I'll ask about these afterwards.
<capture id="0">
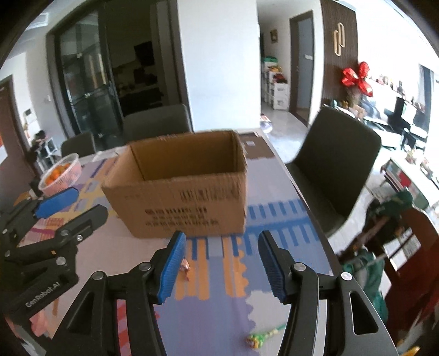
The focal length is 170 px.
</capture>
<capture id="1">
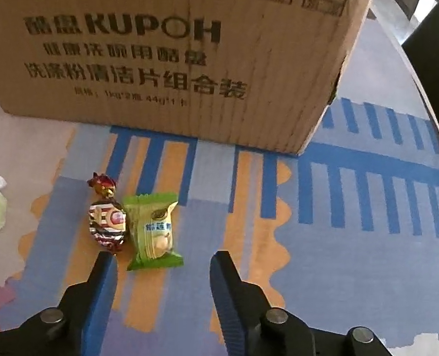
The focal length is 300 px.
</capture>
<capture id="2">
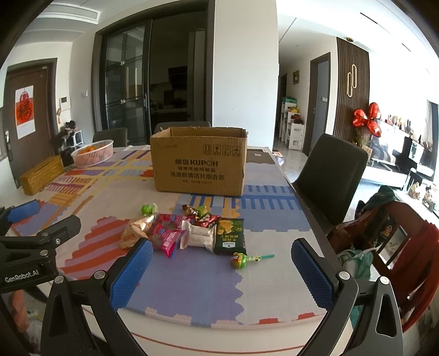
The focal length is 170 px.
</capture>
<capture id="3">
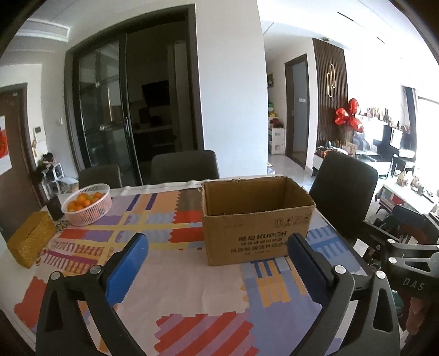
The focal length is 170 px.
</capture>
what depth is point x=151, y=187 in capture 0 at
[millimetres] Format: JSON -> {"answer_mm": 221}
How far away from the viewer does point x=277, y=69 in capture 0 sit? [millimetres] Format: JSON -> {"answer_mm": 2916}
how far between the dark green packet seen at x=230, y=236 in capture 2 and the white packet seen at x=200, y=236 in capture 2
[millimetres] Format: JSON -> {"answer_mm": 51}
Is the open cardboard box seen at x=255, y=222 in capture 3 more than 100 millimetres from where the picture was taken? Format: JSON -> {"answer": true}
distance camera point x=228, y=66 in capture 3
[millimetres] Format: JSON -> {"answer_mm": 1183}
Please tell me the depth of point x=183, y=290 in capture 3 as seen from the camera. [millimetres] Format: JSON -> {"answer_mm": 306}
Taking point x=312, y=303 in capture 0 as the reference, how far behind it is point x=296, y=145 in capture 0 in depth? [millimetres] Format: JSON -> {"answer_mm": 1999}
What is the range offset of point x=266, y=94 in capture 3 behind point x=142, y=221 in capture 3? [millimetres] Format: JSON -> {"answer_mm": 778}
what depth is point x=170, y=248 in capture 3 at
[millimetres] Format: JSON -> {"answer_mm": 423}
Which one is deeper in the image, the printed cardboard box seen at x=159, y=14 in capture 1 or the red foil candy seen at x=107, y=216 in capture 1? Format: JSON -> {"answer": "red foil candy"}
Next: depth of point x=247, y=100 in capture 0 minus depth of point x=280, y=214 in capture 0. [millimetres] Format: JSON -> {"answer_mm": 939}
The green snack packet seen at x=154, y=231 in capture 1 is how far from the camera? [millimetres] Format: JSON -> {"answer_mm": 151}
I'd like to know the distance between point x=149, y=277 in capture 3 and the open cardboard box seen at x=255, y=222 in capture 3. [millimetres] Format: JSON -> {"answer_mm": 277}
